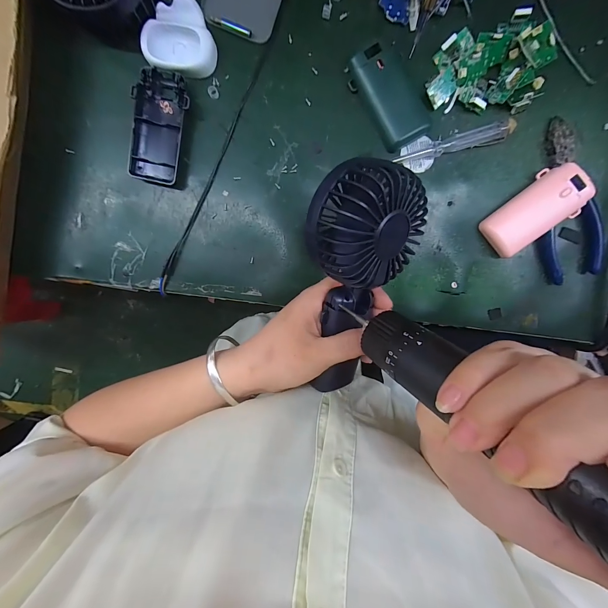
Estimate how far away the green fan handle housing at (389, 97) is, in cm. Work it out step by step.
Edge pixels: (365, 48), (412, 140)
Real size: about 9.4 cm
Size in the image = sqrt((412 - 365)^2 + (140 - 48)^2) = 103 px
Focal length: about 290 px
Depth = focal length * real size / size in the image = 290 * 9.4 / 103 = 26.5 cm
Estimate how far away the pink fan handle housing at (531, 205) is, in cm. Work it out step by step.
Edge pixels: (492, 249), (585, 172)
Real size: about 11.4 cm
Size in the image = sqrt((585 - 492)^2 + (249 - 172)^2) = 121 px
Depth = focal length * real size / size in the image = 290 * 11.4 / 121 = 27.3 cm
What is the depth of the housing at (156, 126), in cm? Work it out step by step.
Edge pixels: (165, 71), (147, 181)
Real size: about 10.4 cm
Size in the image = sqrt((165 - 147)^2 + (181 - 71)^2) = 111 px
Depth = focal length * real size / size in the image = 290 * 10.4 / 111 = 27.2 cm
